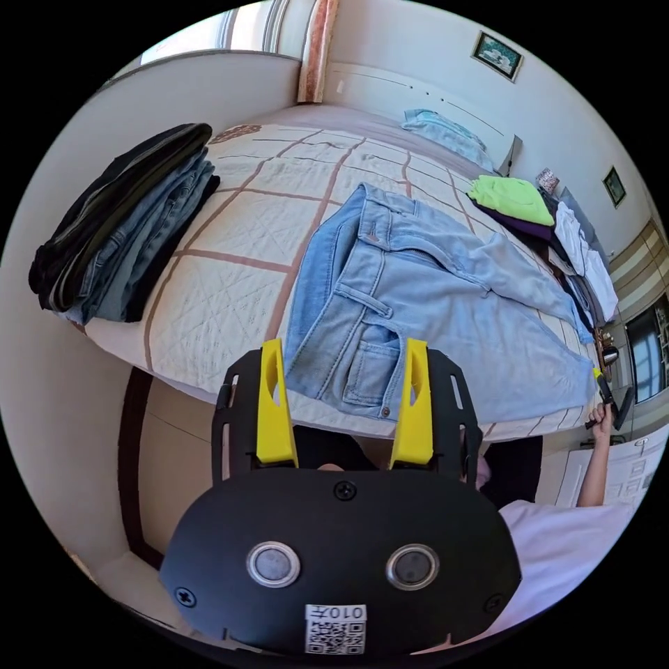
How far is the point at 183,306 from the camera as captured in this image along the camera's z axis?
0.233 metres

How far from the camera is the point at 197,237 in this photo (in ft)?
0.885

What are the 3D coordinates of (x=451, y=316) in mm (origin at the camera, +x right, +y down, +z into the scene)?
(181, -38, 274)

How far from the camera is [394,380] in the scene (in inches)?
9.27

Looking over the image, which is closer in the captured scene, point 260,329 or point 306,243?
point 260,329

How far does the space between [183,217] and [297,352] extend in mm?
368

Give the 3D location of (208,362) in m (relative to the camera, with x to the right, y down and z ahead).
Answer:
(-0.176, 0.029, 0.235)

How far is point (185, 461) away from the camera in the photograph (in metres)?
0.651

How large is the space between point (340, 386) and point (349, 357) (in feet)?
0.119

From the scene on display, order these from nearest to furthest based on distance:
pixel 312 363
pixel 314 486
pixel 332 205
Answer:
1. pixel 314 486
2. pixel 312 363
3. pixel 332 205

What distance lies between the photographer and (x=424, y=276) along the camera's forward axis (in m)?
0.271

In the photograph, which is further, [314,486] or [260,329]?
[260,329]

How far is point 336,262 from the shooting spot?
0.826 feet

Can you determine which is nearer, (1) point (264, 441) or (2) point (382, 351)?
(1) point (264, 441)

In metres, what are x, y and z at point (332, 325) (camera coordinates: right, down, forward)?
(-0.005, -0.019, 0.230)

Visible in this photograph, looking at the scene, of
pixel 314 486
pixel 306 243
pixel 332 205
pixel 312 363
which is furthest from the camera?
pixel 332 205

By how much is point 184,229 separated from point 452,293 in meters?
0.509

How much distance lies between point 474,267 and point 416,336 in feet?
0.677

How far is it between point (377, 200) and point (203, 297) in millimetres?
339

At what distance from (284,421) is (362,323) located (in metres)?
0.189

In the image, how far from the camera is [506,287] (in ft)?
1.001

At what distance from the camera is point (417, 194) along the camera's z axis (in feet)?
1.421

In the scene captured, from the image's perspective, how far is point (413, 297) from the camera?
0.262 m
